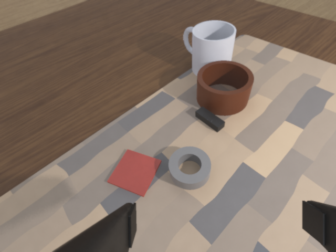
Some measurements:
how far away is the point at (x=82, y=43) from the camera in this shot
The distance between the lens and the point at (x=82, y=43) is 57.7 cm.
How much distance lies between the point at (x=4, y=113) and the point at (x=258, y=12), point to point?
The straight-line distance between the point at (x=4, y=113) and the point at (x=258, y=12) is 68.4 cm.
Estimate how far from the lens the mug @ (x=210, y=47) is.
The photo places the mug @ (x=210, y=47) at a depth of 37.7 cm.
What's the depth to the block @ (x=210, y=119)?
The camera's distance to the block @ (x=210, y=119) comes out to 34.4 cm.
